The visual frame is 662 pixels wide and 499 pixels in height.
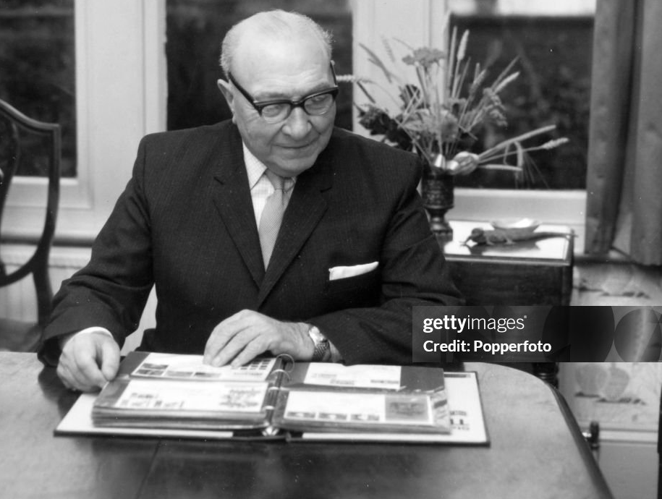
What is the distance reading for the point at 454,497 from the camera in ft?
3.56

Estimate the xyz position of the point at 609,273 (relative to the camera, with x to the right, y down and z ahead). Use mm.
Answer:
(901, 78, 2992)

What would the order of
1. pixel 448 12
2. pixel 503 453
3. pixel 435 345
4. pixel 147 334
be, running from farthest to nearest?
pixel 448 12 → pixel 147 334 → pixel 435 345 → pixel 503 453

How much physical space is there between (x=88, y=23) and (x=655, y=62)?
1.85m

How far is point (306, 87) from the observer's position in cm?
181

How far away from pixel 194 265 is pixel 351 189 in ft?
1.20

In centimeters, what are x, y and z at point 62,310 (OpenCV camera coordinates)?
(-49, 11, 170)

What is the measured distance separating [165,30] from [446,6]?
3.18ft

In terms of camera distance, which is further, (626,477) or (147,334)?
(626,477)

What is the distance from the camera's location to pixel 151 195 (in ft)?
6.46

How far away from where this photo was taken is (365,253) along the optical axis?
76.3 inches

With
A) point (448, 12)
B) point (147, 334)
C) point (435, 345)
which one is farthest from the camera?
point (448, 12)

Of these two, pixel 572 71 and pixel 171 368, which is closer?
pixel 171 368

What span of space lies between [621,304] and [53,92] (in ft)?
6.80

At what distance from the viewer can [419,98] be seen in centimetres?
273

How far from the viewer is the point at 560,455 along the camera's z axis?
1213 mm

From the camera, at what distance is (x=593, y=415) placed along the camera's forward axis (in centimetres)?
310

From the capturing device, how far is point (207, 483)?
112 centimetres

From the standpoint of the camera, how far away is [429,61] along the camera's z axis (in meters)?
2.60

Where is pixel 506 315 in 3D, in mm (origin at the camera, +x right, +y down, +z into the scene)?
(470, 178, 2487)

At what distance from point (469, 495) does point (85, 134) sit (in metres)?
2.53

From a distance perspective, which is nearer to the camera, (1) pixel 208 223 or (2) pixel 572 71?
(1) pixel 208 223

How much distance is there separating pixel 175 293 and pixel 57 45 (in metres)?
1.66
